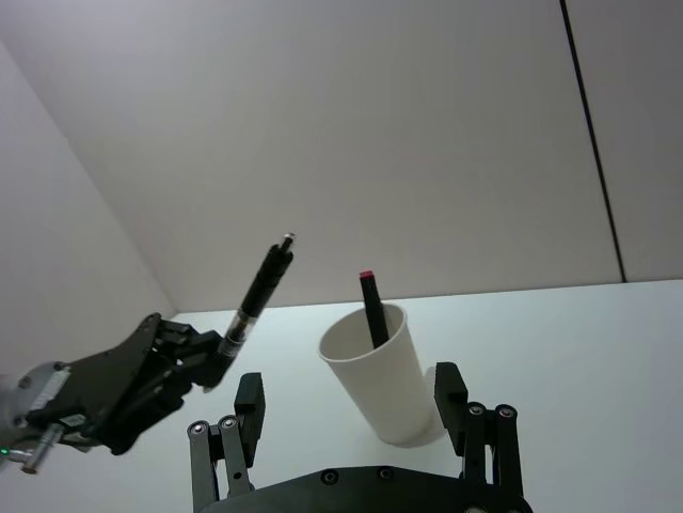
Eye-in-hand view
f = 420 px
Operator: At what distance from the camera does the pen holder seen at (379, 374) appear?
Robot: Estimated at 0.361 metres.
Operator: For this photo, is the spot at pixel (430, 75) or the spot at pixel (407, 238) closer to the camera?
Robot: The spot at pixel (430, 75) sits closer.
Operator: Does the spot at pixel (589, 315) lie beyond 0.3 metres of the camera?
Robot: yes
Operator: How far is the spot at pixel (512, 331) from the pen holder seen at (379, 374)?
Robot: Estimated: 0.208 metres.
